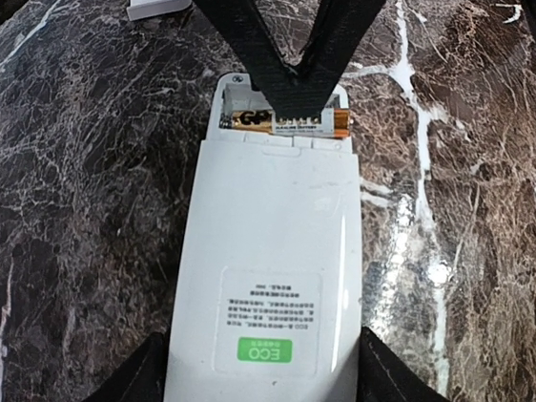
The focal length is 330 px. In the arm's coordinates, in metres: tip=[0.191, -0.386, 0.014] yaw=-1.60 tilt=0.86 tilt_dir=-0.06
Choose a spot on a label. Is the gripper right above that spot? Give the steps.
Label: at (275, 306)
Going straight down, the gripper lands at: (261, 347)
Gap right in the picture ≈ 0.004 m
Gap up in the picture ≈ 0.012 m
Picture right, in the arm's axes = (cos(yaw), sin(yaw)) = (cos(-1.60), sin(-1.60)) = (-0.029, -1.000)
Picture up, in the arm's axes = (-sin(yaw), cos(yaw)) = (1.000, -0.029)
Move = gap right × picture right + gap up × picture up = 0.004 × (-0.029, -1.000) + 0.012 × (1.000, -0.029) = (0.012, -0.004) m
Goal = tip + move = (0.191, -0.386) + (0.012, -0.004) = (0.203, -0.390) m
Length of the move = √(0.012² + (-0.004)²) = 0.013 m
Lined up (within 0.02 m)? 0.013 < 0.02, so yes
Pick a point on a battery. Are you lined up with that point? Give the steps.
Battery: at (332, 124)
Going straight down, the gripper lands at: (261, 347)
Gap right in the picture ≈ 0.026 m
Gap up in the picture ≈ 0.073 m
Picture right, in the arm's axes = (cos(yaw), sin(yaw)) = (cos(-1.60), sin(-1.60)) = (-0.029, -1.000)
Picture up, in the arm's axes = (-sin(yaw), cos(yaw)) = (1.000, -0.029)
Move = gap right × picture right + gap up × picture up = 0.026 × (-0.029, -1.000) + 0.073 × (1.000, -0.029) = (0.072, -0.028) m
Goal = tip + move = (0.191, -0.386) + (0.072, -0.028) = (0.263, -0.414) m
Length of the move = √(0.072² + (-0.028)²) = 0.077 m
Lined up (within 0.02 m)? 0.077 ≥ 0.02, so no
